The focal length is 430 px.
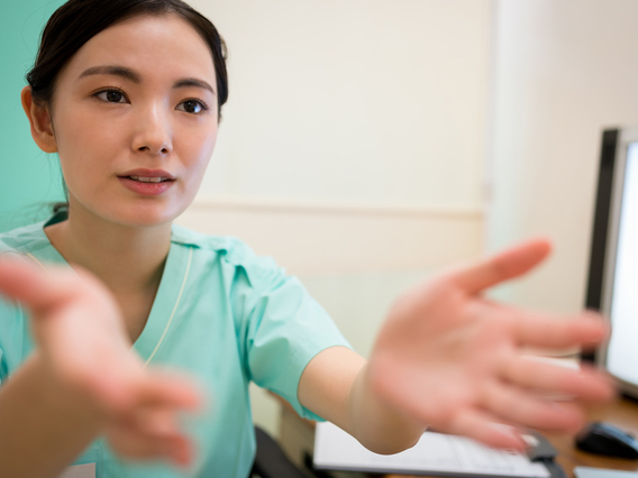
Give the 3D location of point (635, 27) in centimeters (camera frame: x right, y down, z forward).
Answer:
(83, -56, 112)

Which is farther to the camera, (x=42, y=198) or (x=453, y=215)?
(x=453, y=215)

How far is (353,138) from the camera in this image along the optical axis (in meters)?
1.34

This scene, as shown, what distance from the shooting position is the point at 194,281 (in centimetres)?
71

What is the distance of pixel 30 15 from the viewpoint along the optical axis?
0.52 metres

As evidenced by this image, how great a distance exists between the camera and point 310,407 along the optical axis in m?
0.60

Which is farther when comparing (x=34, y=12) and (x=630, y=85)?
(x=630, y=85)

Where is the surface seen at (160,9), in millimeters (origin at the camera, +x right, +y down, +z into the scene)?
(-211, -305, 578)

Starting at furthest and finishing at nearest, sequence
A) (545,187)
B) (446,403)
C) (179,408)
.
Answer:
(545,187), (446,403), (179,408)

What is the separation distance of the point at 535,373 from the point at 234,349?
0.51m

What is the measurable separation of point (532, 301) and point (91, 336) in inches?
62.8

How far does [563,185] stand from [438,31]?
2.17 feet

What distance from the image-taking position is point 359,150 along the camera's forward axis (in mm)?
1357

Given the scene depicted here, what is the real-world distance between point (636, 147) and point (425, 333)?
0.78 metres

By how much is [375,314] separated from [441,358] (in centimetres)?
110

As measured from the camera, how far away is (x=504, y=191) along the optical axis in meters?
1.59

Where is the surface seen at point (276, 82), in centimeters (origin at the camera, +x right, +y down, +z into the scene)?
(-12, -43, 120)

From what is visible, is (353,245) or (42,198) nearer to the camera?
(42,198)

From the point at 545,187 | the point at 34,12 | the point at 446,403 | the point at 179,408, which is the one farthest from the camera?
the point at 545,187

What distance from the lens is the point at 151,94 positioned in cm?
55

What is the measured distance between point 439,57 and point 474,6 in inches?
9.3

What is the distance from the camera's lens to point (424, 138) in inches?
58.0

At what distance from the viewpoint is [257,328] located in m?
0.70
